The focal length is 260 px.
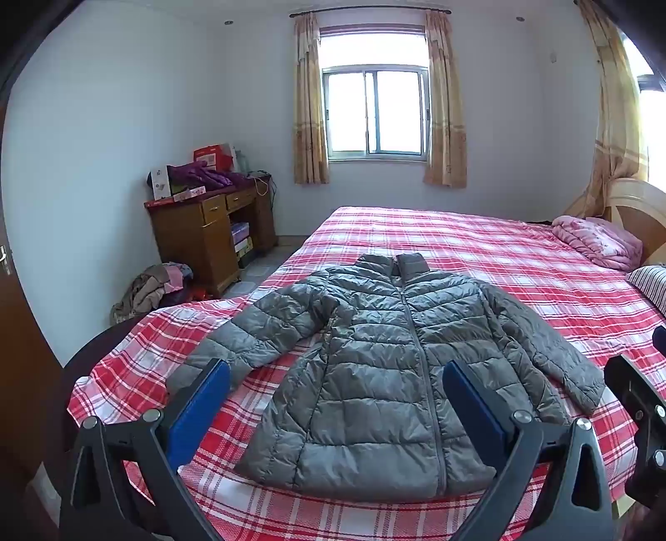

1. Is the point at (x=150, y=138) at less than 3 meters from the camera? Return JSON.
{"answer": true}
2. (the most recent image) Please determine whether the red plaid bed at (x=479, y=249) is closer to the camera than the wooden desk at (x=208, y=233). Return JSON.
{"answer": true}
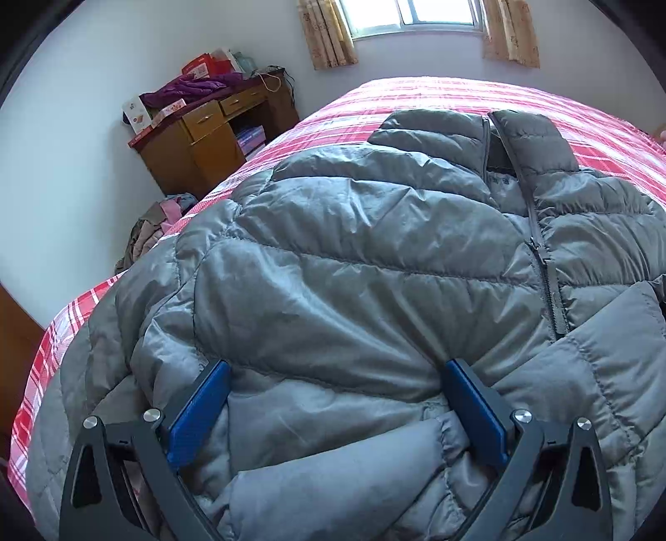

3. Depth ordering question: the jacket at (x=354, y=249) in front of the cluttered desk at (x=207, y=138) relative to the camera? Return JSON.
{"answer": true}
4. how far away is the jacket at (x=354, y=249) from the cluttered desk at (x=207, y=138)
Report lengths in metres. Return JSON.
{"answer_m": 1.39}
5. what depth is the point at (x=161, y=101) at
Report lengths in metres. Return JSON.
{"answer_m": 0.88}
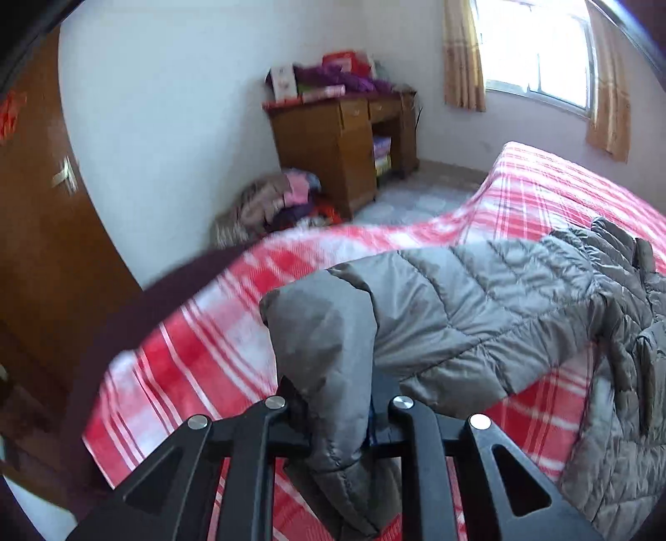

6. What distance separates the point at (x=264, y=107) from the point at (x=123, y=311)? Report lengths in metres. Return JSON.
{"answer_m": 1.49}
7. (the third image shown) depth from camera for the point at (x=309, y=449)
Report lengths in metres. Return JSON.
{"answer_m": 0.07}
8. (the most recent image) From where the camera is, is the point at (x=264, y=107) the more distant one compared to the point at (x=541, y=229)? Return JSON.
{"answer": true}
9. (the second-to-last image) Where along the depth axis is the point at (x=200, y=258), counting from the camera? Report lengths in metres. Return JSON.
{"answer_m": 0.12}
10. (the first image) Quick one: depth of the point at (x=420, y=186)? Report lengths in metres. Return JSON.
{"answer_m": 2.09}
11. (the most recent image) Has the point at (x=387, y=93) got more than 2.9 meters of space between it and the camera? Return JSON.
{"answer": false}
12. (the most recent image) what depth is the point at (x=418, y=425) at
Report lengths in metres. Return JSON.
{"answer_m": 0.07}
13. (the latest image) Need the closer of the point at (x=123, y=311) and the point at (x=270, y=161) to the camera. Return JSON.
{"answer": "point at (x=123, y=311)"}
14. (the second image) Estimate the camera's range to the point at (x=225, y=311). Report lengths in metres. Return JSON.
{"answer_m": 0.10}
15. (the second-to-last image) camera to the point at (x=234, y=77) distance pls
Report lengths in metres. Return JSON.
{"answer_m": 1.03}
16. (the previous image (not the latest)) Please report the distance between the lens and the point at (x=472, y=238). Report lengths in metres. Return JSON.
{"answer_m": 0.10}
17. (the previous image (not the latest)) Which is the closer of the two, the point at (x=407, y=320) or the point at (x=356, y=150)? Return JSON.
{"answer": "point at (x=407, y=320)"}
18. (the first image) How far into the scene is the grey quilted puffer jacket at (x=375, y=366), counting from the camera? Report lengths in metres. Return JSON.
{"answer_m": 0.37}
